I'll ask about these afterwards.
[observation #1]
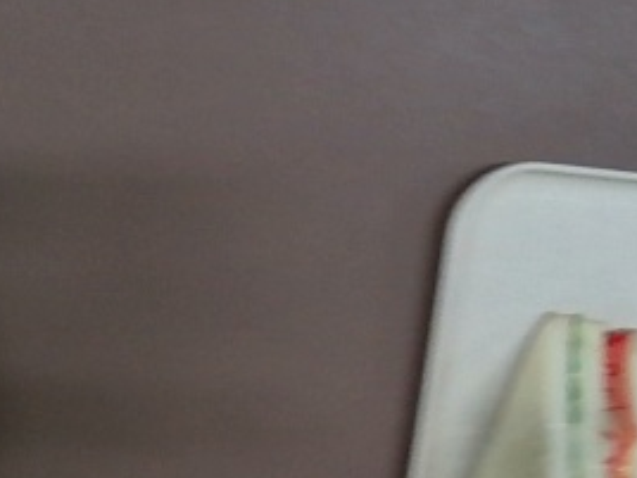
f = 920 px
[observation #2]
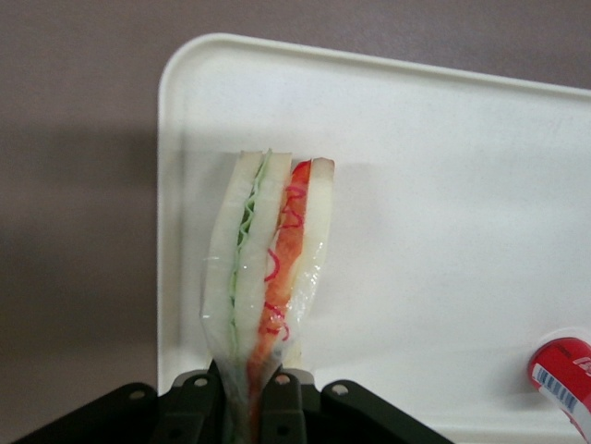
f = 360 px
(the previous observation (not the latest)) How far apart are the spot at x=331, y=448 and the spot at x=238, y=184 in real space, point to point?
0.128 meters
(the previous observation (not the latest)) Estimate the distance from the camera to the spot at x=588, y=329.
0.418 meters
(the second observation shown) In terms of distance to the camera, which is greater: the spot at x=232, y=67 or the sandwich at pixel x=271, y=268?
The spot at x=232, y=67
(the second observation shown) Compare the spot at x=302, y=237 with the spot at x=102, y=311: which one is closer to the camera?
The spot at x=302, y=237
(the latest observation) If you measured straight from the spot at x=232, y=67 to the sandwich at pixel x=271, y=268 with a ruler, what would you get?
0.125 meters
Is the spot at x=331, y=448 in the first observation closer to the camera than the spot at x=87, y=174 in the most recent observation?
No
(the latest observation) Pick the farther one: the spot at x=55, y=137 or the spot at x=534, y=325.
The spot at x=534, y=325
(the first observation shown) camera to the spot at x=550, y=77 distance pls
0.404 meters
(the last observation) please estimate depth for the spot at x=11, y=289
0.229 meters
